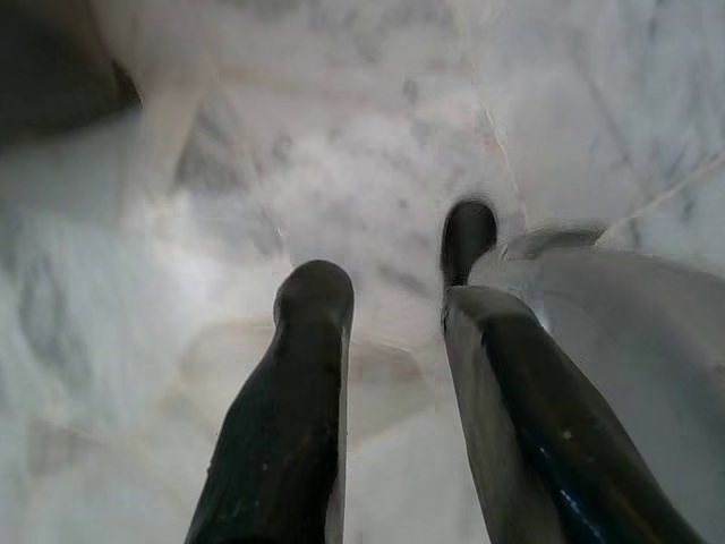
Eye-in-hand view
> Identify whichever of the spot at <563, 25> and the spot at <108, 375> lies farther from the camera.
the spot at <108, 375>
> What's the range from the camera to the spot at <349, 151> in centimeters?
60.2 centimeters
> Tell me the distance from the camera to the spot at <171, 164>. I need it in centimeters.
63.0 centimeters
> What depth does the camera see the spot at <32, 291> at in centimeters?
67.4 centimeters
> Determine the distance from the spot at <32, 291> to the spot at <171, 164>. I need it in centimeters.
28.9 centimeters
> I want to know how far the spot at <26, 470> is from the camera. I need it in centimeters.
70.6 centimeters
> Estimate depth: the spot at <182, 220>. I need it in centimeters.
63.5 centimeters
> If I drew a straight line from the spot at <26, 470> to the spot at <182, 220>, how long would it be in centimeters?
47.1 centimeters
